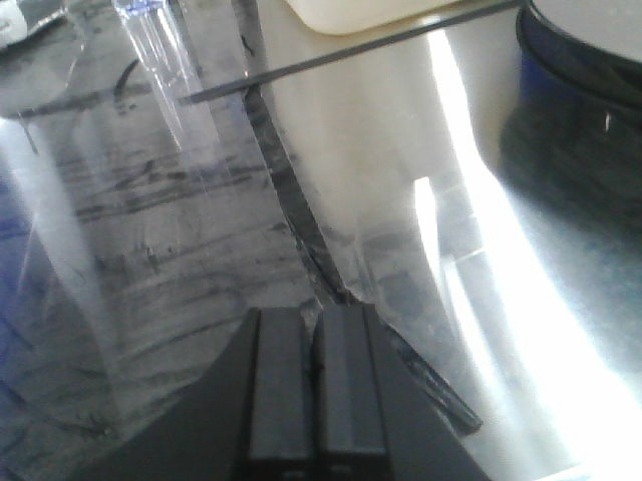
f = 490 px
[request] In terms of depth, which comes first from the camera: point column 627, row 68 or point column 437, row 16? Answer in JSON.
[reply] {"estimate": "point column 627, row 68"}
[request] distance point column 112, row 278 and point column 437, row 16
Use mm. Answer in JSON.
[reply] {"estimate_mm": 350}
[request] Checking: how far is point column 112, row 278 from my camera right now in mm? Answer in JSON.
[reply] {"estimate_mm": 284}
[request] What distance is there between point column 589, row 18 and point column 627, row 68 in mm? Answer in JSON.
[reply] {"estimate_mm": 45}
